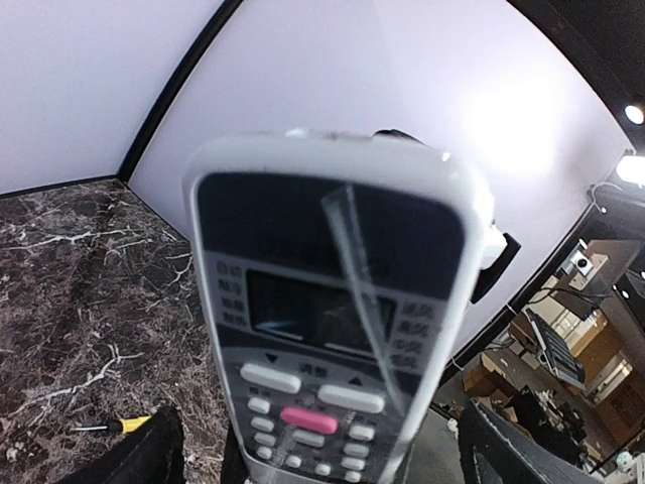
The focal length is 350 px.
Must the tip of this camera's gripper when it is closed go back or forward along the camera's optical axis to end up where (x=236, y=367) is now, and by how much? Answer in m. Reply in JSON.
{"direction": "back", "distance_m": 0.019}

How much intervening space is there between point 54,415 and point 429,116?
84.4cm

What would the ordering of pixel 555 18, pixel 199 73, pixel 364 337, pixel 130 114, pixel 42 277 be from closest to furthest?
pixel 364 337 < pixel 42 277 < pixel 130 114 < pixel 199 73 < pixel 555 18

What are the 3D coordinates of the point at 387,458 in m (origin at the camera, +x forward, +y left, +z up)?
(0.077, -0.019, -0.056)

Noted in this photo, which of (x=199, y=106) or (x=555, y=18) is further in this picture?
(x=555, y=18)

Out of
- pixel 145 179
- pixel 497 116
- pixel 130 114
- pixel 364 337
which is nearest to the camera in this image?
pixel 364 337

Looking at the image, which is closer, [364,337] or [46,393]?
[364,337]

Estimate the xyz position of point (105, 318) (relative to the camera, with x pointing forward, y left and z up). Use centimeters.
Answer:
(45.2, 31.7, -11.4)

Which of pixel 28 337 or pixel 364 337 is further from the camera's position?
pixel 28 337

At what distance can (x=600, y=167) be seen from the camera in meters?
0.65

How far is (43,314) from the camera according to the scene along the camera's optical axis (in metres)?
0.37

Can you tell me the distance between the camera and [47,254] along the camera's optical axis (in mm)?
450

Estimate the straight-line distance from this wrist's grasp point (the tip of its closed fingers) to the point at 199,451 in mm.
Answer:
396

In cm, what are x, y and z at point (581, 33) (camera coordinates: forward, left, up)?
(156.8, -183.5, 143.7)

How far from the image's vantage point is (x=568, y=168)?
2.184 ft

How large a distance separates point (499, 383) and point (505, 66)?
322.7cm

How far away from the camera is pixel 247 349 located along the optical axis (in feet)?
0.23

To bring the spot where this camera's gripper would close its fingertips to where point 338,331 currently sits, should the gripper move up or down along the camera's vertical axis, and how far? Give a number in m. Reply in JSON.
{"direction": "up", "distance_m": 0.038}

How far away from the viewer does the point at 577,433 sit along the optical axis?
253.9cm

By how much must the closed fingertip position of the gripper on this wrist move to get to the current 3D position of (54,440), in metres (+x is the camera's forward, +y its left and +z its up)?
(0.169, 0.286, -0.162)

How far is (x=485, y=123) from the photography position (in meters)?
0.68

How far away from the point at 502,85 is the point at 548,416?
333.6 cm

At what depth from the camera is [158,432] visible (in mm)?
78

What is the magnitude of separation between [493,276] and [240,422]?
0.46m

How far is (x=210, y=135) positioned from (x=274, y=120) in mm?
171

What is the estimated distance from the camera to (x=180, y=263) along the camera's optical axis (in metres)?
0.70

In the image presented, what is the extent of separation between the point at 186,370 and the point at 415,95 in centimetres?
70.6
